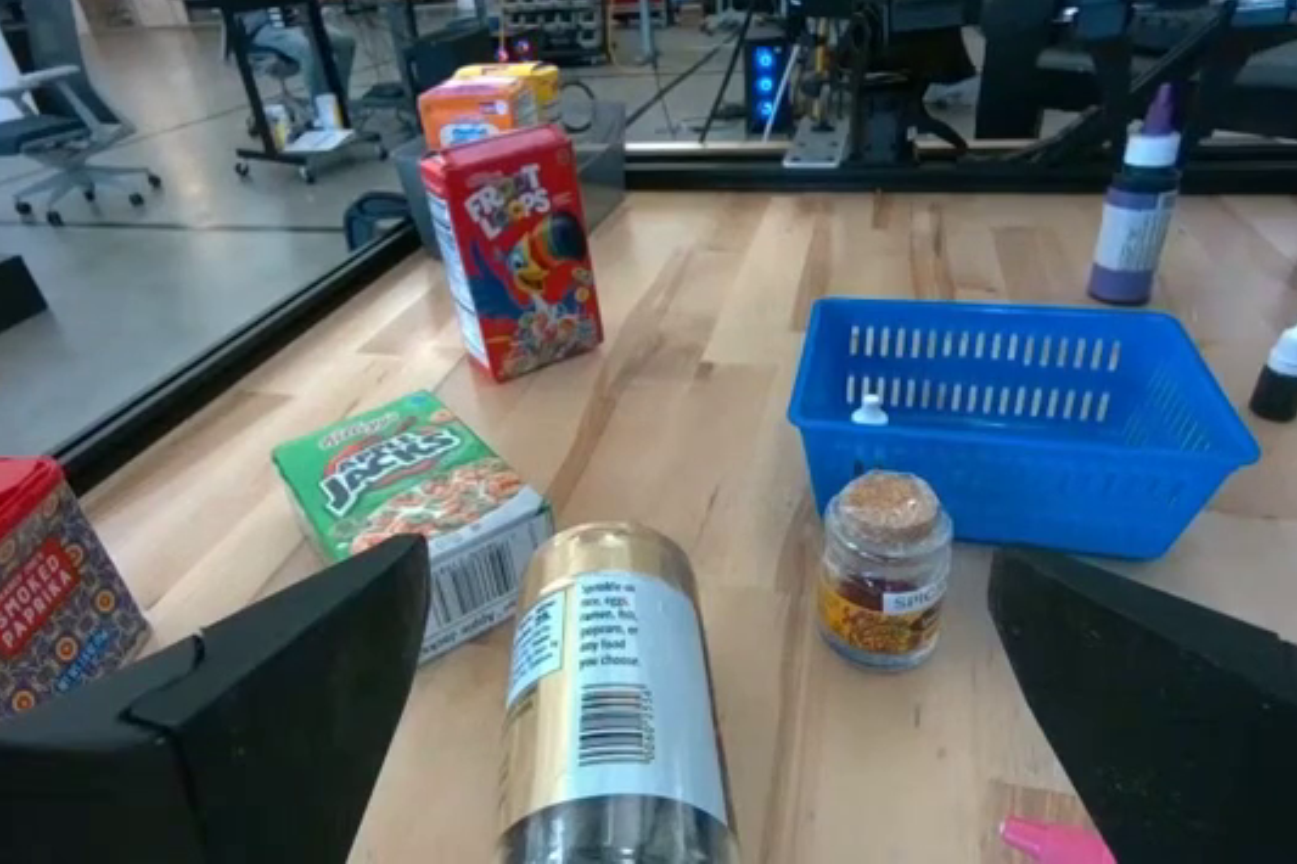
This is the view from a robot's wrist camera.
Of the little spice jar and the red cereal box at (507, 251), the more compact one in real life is the little spice jar.
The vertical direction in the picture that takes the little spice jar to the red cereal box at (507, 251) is up.
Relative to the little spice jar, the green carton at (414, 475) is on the left in the image.
